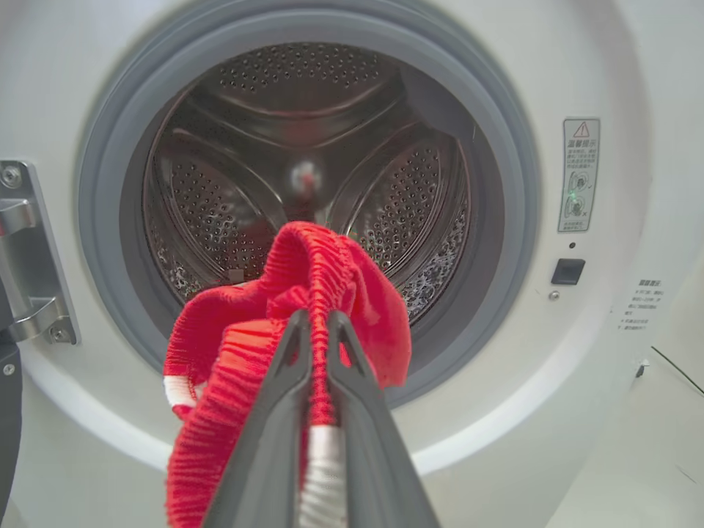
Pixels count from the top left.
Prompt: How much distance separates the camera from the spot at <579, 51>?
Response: Approximately 22.9 centimetres.

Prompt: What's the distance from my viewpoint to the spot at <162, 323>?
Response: Approximately 27.2 centimetres.

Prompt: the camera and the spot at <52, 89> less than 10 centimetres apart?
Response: Nope.

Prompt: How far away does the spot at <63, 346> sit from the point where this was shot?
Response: Approximately 25.4 centimetres.

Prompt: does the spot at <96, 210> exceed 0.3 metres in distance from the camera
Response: Nope.

